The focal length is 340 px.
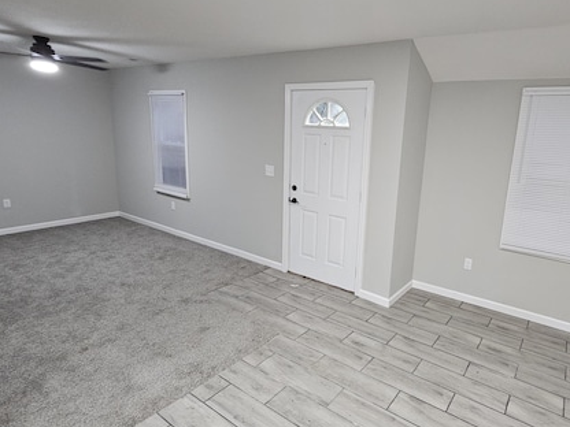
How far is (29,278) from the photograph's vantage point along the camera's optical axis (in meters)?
4.21

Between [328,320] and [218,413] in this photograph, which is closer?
[218,413]

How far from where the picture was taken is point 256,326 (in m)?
3.08

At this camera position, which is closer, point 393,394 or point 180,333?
point 393,394

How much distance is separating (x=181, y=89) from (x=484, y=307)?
466 cm

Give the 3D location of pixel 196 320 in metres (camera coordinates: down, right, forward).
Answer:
(0.93, -0.73, 3.22)

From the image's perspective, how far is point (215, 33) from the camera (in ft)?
10.3

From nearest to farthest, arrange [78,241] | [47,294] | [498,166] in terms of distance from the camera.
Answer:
[498,166] < [47,294] < [78,241]

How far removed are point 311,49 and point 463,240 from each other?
2493mm

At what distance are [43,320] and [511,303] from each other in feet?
13.9

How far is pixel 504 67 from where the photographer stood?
2.68m

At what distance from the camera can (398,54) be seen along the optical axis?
2852 millimetres

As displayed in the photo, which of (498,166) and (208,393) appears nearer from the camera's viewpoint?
(208,393)

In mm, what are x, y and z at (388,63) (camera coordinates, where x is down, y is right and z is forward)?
(-1349, 941, 2921)

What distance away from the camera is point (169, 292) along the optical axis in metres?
3.78

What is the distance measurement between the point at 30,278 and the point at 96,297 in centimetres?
100

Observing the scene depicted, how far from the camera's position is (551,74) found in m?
2.53

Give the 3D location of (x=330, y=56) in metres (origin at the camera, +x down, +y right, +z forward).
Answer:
(-1.56, 0.48, 3.32)

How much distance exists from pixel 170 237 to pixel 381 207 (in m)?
3.53

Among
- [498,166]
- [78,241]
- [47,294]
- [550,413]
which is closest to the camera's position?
[550,413]

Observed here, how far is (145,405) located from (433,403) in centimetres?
179

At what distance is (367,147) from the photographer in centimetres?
317

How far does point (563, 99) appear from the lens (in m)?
2.52
